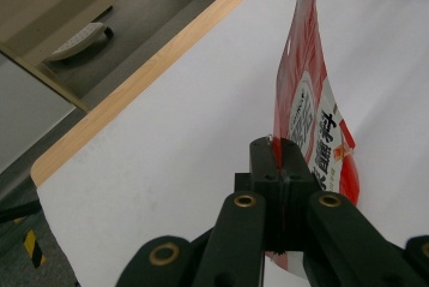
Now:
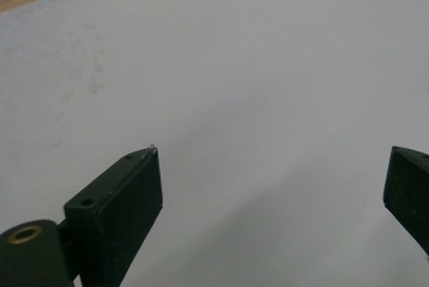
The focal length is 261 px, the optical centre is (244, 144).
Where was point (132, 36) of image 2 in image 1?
[161, 159]
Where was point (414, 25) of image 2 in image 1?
[339, 105]
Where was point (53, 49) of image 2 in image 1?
[114, 182]
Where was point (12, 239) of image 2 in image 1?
on the gripper
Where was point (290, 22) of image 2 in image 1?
[260, 122]
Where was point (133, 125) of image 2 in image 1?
[185, 227]
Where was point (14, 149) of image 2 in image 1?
[123, 260]
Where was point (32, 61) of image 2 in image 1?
[106, 195]
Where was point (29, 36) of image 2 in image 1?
[95, 175]
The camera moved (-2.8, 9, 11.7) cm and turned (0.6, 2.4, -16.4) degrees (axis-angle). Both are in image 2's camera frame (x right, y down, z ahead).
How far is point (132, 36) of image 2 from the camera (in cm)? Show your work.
Match in image 1: (161, 159)
Lens distortion: small
With the camera's turn undone = (161, 159) rotated by (-0.6, -2.4, 16.4) degrees = (148, 136)
Shift in y = 136 - 36 = 100 px
Pixels from centre = 136 - 144 = -8 px
Depth = (focal length * move down - pixels from centre * move ahead) / shift = (261 * 9 - (-8) * 11.7) / 100 = (2349 - (-93.6)) / 100 = 2442.6 / 100 = 24.4 cm
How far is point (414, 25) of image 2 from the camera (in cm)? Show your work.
Match in image 1: (339, 105)
Lens distortion: small
With the camera's turn undone = (339, 105) rotated by (-0.6, -2.4, 16.4) degrees = (333, 135)
Shift in y = 135 - 25 = 110 px
Pixels from centre = 135 - 144 = -9 px
Depth = (focal length * move down - pixels from centre * move ahead) / shift = (261 * 9 - (-9) * 11.7) / 110 = (2349 - (-105.3)) / 110 = 2454.3 / 110 = 22.3 cm
